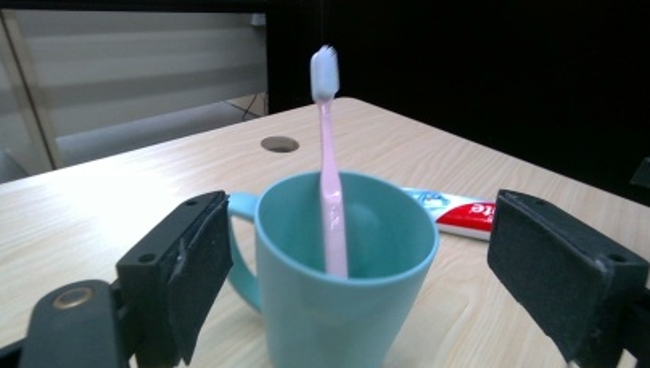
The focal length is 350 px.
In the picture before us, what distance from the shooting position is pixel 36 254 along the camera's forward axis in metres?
0.25

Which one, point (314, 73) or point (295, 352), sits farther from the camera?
point (314, 73)

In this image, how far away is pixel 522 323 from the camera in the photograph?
0.25 metres

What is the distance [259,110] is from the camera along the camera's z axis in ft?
6.99

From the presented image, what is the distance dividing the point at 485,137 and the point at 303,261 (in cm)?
107.4

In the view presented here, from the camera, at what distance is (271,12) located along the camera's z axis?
120.8 cm

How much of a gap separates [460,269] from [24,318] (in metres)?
0.31

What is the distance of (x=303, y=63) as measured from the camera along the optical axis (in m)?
1.42

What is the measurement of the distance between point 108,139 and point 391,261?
5.496ft

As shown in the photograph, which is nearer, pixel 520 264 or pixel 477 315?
pixel 520 264

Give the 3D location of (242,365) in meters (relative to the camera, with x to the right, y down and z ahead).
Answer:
(-0.048, 0.105, 0.200)

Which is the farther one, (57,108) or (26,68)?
(57,108)

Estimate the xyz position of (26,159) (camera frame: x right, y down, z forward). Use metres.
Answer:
(-0.972, -0.079, 1.130)

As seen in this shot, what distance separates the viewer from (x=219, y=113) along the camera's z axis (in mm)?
2009

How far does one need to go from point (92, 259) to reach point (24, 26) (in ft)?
3.75

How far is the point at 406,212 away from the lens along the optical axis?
7.47 inches

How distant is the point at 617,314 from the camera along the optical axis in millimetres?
64

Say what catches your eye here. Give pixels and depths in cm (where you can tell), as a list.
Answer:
- teal mug (338, 277)
- toothbrush (330, 156): 19.8 cm
